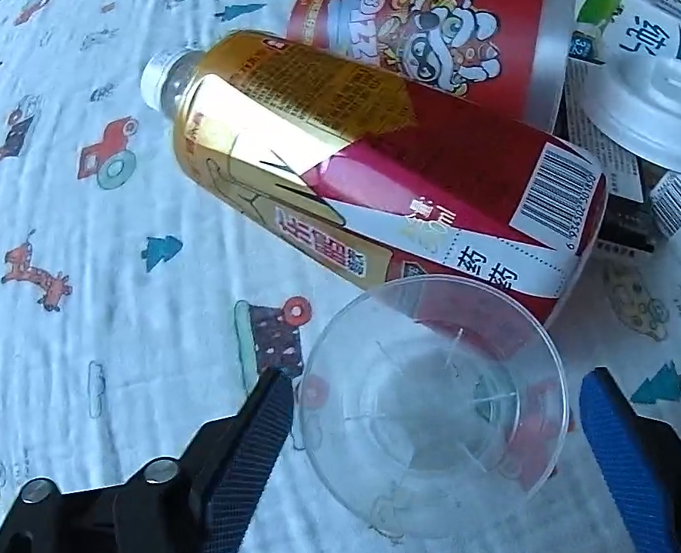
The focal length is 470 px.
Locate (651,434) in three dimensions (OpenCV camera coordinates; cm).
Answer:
(5.9, 3.3, 7.5)

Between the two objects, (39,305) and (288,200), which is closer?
(288,200)

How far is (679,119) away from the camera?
0.506 ft

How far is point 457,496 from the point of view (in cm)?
14.3

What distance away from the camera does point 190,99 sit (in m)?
0.15

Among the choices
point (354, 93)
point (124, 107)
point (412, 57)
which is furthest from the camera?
point (124, 107)

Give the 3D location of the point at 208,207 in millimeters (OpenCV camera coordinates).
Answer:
(-57, -28, 196)

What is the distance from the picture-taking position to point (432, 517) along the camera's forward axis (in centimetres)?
14.0

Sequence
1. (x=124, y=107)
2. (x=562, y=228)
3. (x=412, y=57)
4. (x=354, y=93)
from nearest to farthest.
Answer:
(x=562, y=228)
(x=354, y=93)
(x=412, y=57)
(x=124, y=107)

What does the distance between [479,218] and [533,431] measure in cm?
8.2

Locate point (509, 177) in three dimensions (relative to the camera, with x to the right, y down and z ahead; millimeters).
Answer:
(45, -27, 120)

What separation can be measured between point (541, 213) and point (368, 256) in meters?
0.05

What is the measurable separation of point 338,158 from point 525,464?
0.12 m

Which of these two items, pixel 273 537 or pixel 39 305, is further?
pixel 39 305

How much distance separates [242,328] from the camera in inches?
6.78

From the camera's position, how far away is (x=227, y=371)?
0.17 m

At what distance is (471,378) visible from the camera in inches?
6.36

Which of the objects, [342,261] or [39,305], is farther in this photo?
[39,305]

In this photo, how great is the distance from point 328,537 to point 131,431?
3.04 inches

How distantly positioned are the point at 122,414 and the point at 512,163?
0.16 metres

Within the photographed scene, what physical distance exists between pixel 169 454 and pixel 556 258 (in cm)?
13.9

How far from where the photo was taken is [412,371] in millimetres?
163

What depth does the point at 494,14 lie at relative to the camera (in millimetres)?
146
